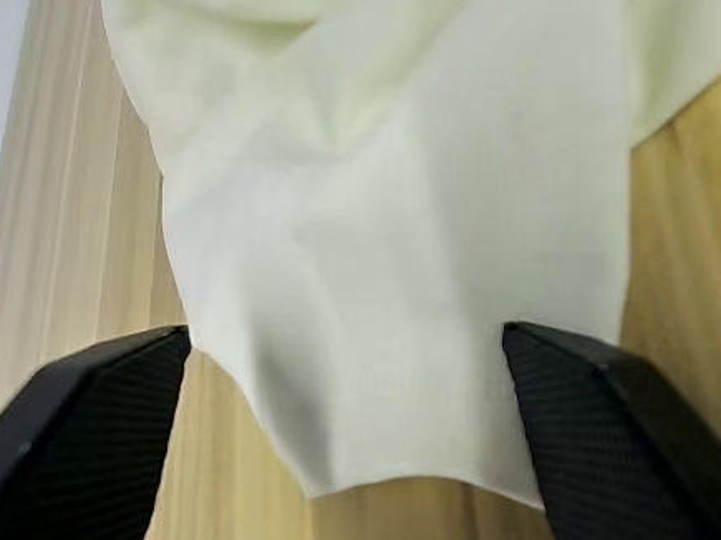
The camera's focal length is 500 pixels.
Find how much deeper the T-shirt @ column 391, row 229 is than point column 24, row 421 in this image. Use inches.
=> 2.6
Farther one, point column 151, row 489 or point column 516, row 103?
=> point column 516, row 103
I'm wondering how far point column 627, row 330 is from the T-shirt @ column 391, row 229. Use inches.
=> 2.2
Camera distance of point column 627, row 330 in inches?
=> 4.0
